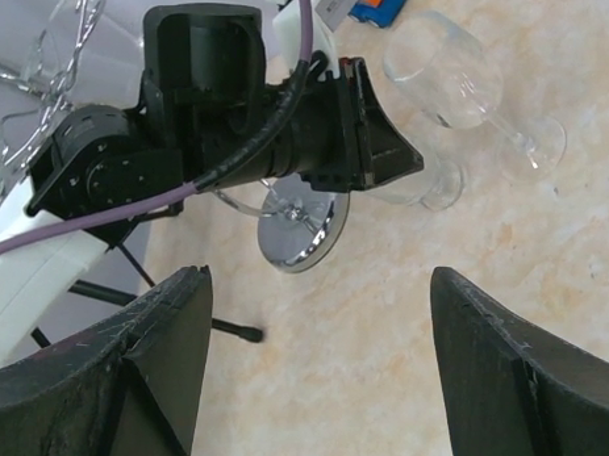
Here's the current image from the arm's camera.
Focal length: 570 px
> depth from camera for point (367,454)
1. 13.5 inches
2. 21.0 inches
2. 21.0 inches
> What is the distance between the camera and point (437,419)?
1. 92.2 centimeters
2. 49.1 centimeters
2. 49.1 centimeters
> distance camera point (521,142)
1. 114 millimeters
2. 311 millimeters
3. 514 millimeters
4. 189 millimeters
3. 514 millimeters
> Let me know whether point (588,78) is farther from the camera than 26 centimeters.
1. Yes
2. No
1. Yes
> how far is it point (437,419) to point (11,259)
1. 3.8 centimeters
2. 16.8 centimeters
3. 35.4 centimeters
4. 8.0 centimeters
3. 35.4 centimeters
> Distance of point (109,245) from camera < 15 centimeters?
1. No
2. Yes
1. No
